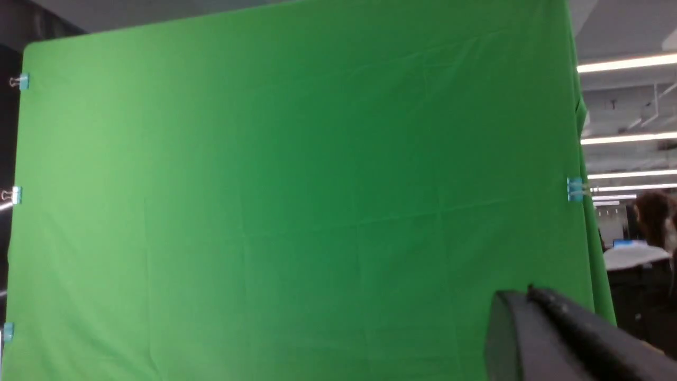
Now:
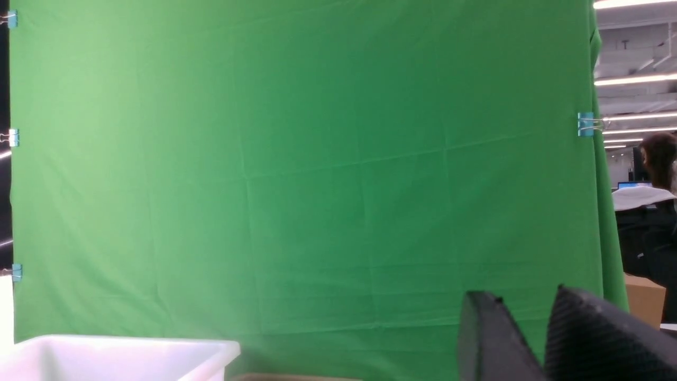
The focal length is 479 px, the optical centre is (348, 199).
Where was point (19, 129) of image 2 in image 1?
[22, 188]
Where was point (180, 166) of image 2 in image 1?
[178, 226]
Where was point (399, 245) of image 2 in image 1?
[395, 307]
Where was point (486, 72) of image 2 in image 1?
[478, 139]
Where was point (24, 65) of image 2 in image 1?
[31, 126]
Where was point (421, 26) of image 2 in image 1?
[415, 95]
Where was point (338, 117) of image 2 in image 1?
[335, 179]
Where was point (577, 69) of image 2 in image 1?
[564, 137]
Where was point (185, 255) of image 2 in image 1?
[179, 316]
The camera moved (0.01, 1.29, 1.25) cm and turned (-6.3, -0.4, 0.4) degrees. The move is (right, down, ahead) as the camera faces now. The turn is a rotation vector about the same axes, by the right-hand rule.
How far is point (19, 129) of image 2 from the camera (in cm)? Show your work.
Same point in image 1: (22, 188)
Lens distortion: small
Without the rotation = (22, 188) rotated by (6.3, 0.4, -0.4) degrees = (24, 137)
Parallax in y = 137 − 129 = 8 px, too small to triangulate
Depth by eye ≈ 88.3 cm
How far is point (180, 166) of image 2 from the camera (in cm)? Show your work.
Same point in image 1: (178, 226)
Lens distortion: small
Without the rotation = (178, 226) rotated by (6.3, 0.4, -0.4) degrees = (182, 174)
Parallax in y = 174 − 166 = 8 px, too small to triangulate
Depth by eye ≈ 80.2 cm
